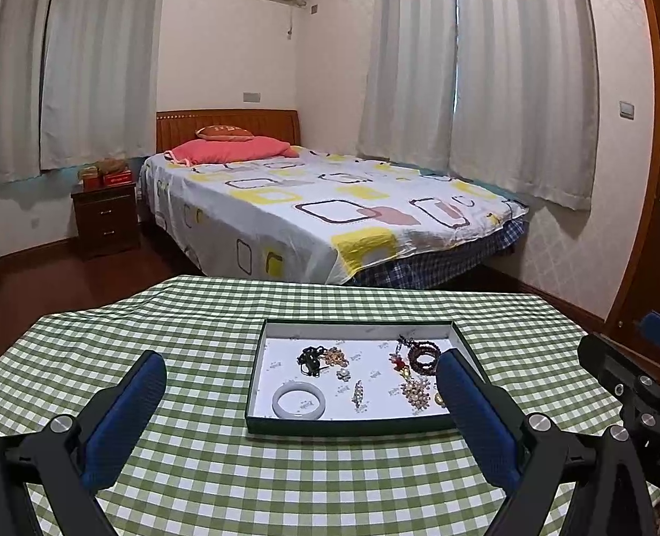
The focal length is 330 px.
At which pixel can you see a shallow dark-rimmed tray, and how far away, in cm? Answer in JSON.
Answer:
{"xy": [350, 429], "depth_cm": 35.9}

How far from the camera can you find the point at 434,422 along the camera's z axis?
1.199ft

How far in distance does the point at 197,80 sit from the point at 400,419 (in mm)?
2802

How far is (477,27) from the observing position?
1438 mm

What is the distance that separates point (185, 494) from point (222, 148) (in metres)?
2.209

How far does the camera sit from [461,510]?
0.874 ft

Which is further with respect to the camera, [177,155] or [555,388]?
[177,155]

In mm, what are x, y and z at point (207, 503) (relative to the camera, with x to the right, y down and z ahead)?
(-120, 245, 261)

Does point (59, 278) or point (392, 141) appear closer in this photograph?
point (59, 278)

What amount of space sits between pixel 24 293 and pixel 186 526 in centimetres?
200.5

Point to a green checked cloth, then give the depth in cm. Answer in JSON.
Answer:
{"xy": [249, 505], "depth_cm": 26.8}

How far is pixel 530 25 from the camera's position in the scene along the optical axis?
1.202 m

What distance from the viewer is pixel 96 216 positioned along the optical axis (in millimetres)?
1754

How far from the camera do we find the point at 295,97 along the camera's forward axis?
2.918m

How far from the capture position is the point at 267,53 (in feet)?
8.352

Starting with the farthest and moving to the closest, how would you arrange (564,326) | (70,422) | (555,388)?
(564,326) > (555,388) > (70,422)

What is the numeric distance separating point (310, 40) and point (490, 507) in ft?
11.009

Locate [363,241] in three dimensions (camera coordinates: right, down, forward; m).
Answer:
(0.083, -0.067, 0.825)

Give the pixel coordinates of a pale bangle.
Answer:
(299, 402)

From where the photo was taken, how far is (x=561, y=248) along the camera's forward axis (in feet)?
5.092
